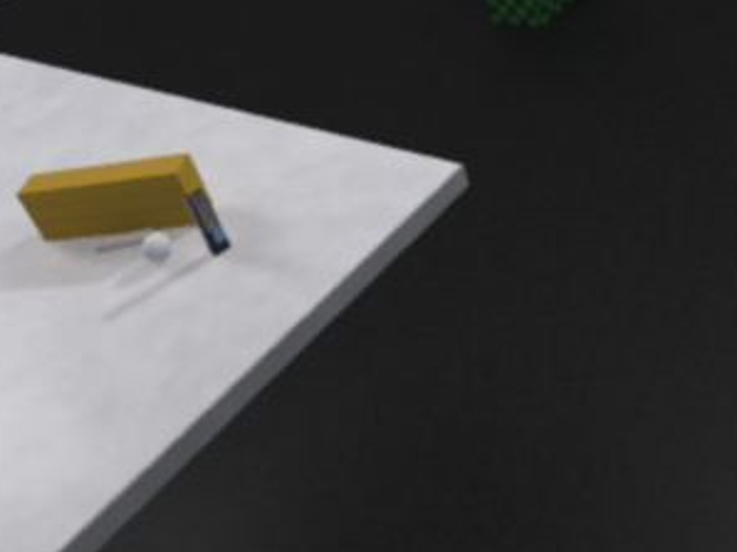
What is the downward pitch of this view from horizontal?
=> around 38°
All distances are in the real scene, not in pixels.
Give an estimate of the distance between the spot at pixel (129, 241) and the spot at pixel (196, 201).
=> around 5 in
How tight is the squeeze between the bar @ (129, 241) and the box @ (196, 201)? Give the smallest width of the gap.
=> around 3 in
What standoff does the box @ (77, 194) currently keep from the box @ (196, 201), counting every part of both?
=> around 2 in
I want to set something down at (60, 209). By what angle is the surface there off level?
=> around 90°
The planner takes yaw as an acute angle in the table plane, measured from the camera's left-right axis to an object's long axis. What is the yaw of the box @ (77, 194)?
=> around 12°
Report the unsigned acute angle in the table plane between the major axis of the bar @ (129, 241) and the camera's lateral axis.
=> around 4°
